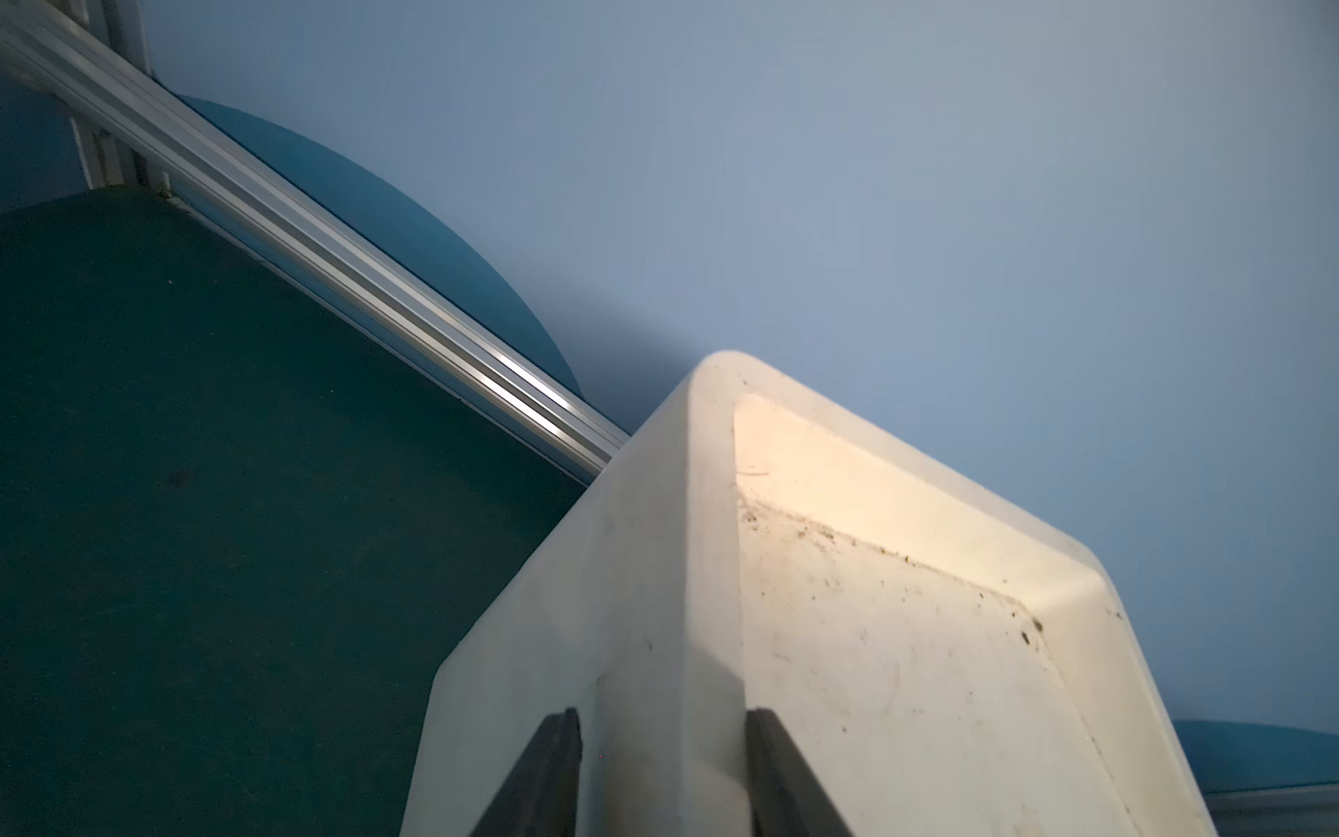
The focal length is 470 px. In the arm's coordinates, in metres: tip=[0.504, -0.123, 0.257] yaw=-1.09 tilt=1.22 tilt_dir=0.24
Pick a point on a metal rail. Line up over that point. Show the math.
Metal rail: at (169, 137)
Going straight down, the gripper lands at: (662, 712)
Offset right in the image ≈ -0.245 m
Offset up in the image ≈ 0.294 m
Image right, in the arm's axes = (cos(yaw), sin(yaw)) = (cos(-1.09), sin(-1.09)) = (0.462, -0.887)
Image up, in the arm's axes = (-sin(yaw), cos(yaw)) = (0.887, 0.462)
Move = offset right · image right + offset up · image up = -0.245 · (0.462, -0.887) + 0.294 · (0.887, 0.462) = (0.148, 0.353) m
Goal = tip + move = (0.504, -0.123) + (0.148, 0.353) = (0.652, 0.230) m
Length of the move = √(0.148² + 0.353²) = 0.383 m
Lined up before moving (within 0.02 m)? 0.383 ≥ 0.02, so no
